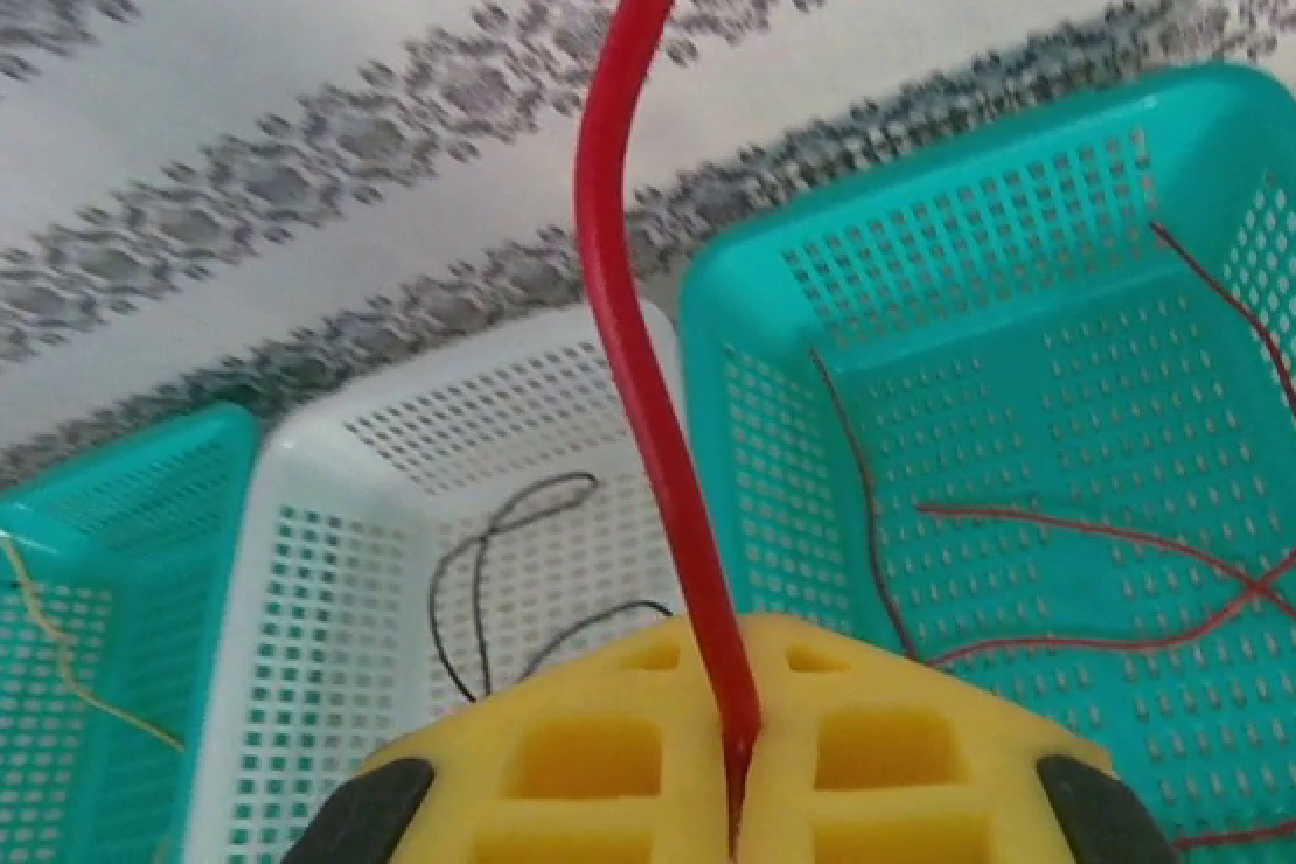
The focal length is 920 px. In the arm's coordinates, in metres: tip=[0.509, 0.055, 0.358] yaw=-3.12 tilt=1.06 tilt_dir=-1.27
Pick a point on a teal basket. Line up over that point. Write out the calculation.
Teal basket: pixel (1028, 356)
Going straight down, the gripper lands at: (1105, 807)
Error right in the picture ≈ 0.005 m (measured in the arm's xy plane; from this camera angle, the point appears left of the landing spot)
Error up in the picture ≈ 0.195 m
Picture right, in the arm's axes = (cos(yaw), sin(yaw)) = (cos(-3.12), sin(-3.12)) = (-1.000, -0.022)
Picture up, in the arm's axes = (-sin(yaw), cos(yaw)) = (0.022, -1.000)
Move = error right × picture right + error up × picture up = 0.005 × (-1.000, -0.022) + 0.195 × (0.022, -1.000) = (-0.001, -0.195) m
Goal = tip + move = (0.509, 0.055) + (-0.001, -0.195) = (0.508, -0.140) m
Distance to move = √((-0.001)² + (-0.195)²) = 0.195 m
Lined up before moving (within 0.02 m)? 0.195 ≥ 0.02, so no
